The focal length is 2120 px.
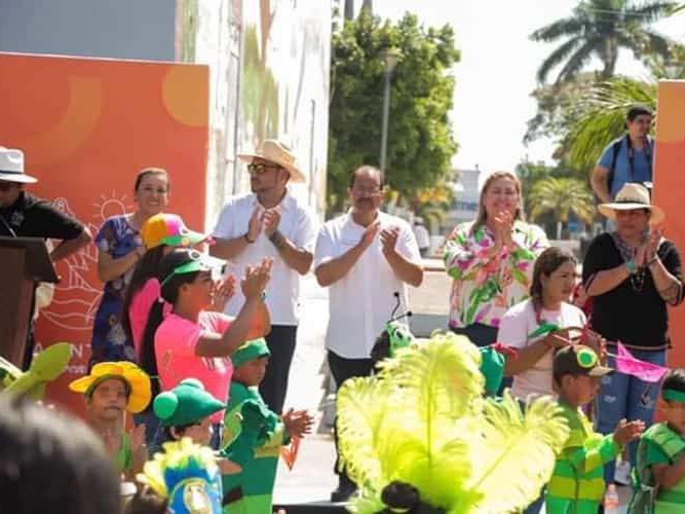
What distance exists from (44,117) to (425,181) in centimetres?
4968

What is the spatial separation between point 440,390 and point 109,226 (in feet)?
22.2

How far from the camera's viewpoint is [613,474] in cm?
1039

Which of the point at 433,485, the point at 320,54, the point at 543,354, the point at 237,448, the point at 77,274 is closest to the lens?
the point at 433,485

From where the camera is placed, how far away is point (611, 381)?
10.4 metres

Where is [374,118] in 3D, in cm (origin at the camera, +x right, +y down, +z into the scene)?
(88, -380, 5831)

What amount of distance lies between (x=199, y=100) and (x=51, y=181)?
952 mm

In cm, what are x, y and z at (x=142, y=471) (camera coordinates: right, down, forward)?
(-67, 72, 711)

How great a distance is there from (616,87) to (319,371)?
13.7 feet

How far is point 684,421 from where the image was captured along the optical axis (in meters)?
8.49

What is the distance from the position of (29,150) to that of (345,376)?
2.40m

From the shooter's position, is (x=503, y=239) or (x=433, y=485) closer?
(x=433, y=485)

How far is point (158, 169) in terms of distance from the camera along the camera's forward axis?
11.5m

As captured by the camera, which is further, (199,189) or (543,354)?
(199,189)

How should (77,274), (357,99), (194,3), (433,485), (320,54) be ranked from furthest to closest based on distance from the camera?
(357,99), (320,54), (194,3), (77,274), (433,485)

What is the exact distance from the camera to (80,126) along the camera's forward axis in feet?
39.4

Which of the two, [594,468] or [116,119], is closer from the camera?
[594,468]

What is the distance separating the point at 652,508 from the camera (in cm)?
821

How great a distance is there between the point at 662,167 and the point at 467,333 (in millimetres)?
2334

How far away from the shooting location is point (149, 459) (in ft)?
25.2

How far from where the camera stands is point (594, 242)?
11.1m

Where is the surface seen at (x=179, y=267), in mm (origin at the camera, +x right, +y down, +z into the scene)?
(-658, 43, 8537)

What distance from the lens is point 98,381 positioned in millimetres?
7641
